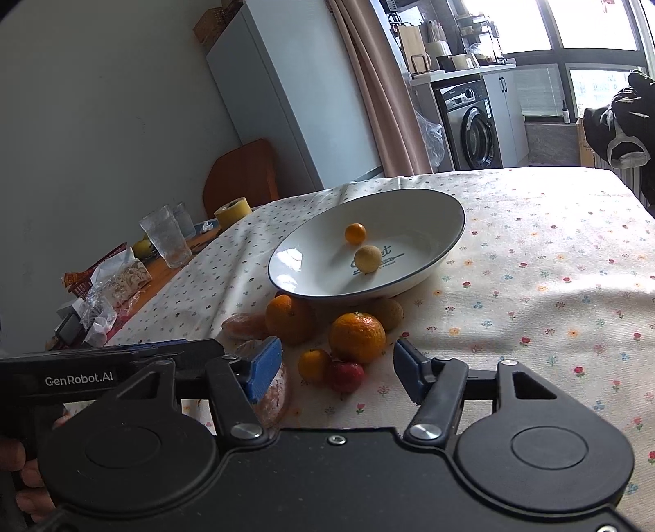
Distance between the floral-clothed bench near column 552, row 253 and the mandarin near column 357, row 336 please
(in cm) 18.9 centimetres
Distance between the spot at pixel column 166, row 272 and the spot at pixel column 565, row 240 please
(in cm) 67.5 centimetres
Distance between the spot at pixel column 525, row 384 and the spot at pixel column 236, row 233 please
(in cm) 56.5 centimetres
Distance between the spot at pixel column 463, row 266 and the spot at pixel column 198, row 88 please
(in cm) 147.7 centimetres
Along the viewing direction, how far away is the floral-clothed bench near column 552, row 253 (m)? 0.222 metres
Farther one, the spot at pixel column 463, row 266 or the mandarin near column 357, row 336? the spot at pixel column 463, row 266
